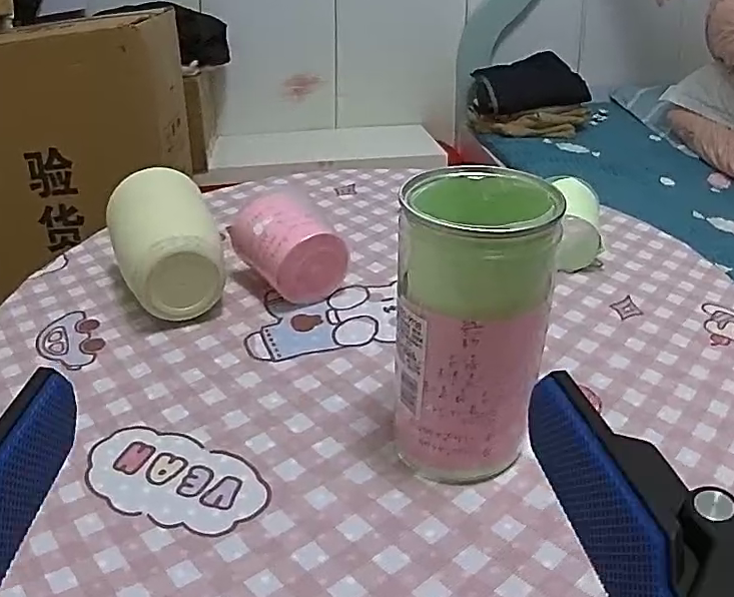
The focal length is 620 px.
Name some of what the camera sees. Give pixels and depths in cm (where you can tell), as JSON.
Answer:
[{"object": "table", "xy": [682, 352], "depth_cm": 36.5}, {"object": "tall glass cup", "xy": [475, 324]}]

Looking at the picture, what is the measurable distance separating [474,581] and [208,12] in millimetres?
1716

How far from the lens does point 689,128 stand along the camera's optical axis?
5.003 ft

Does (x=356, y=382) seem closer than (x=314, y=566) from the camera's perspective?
No

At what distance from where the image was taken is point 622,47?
1.808 meters

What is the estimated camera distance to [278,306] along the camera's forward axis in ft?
1.388

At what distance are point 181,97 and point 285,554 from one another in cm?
124.4

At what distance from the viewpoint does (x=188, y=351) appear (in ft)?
1.238

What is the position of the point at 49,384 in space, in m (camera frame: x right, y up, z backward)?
(-0.056, -0.017, -0.099)

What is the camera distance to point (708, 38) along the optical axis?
4.924 feet

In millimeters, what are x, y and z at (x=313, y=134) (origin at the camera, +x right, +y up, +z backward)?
(-155, 486, -1788)

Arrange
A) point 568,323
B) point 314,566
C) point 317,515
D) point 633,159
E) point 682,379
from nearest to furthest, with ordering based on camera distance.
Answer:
1. point 314,566
2. point 317,515
3. point 682,379
4. point 568,323
5. point 633,159

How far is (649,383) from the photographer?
0.342 metres

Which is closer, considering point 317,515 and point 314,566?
point 314,566

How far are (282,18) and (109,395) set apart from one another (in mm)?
1562

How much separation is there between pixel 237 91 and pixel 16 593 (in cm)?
170.0

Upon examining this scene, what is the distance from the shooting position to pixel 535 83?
1.582 m

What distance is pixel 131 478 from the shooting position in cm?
28.2
